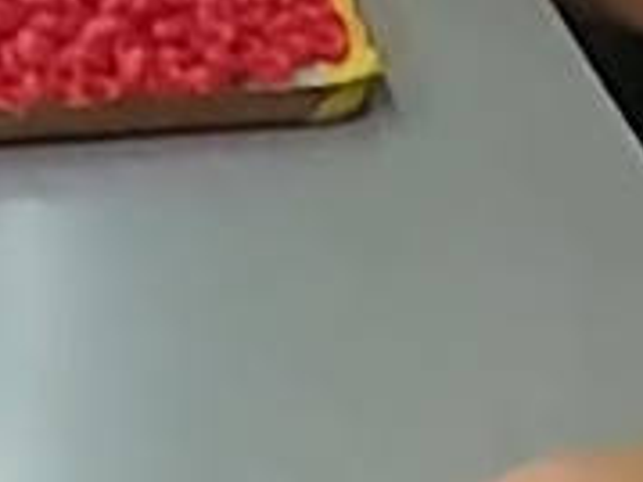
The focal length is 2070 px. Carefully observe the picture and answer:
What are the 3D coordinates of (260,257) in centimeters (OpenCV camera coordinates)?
(-1.7, 0.5, 60.1)

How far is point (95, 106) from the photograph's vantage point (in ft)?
1.892

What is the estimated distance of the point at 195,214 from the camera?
1.947 ft

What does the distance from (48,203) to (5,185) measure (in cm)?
1.3

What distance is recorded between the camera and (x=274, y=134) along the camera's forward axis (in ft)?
1.932

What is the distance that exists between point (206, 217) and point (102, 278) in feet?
0.116

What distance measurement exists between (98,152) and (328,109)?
0.217 ft

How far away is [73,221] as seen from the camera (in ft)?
1.942

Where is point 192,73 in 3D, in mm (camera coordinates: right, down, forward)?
(-38, -49, 615)

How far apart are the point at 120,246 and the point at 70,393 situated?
1.90 inches

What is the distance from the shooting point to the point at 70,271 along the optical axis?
60.0cm

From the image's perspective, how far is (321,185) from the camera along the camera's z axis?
59.4 centimetres

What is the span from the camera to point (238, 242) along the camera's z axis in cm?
59.8

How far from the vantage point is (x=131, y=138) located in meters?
0.584

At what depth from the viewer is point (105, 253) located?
0.598m

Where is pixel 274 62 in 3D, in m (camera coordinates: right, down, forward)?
(-0.014, -0.053, 0.619)

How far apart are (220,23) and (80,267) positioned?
8.9cm
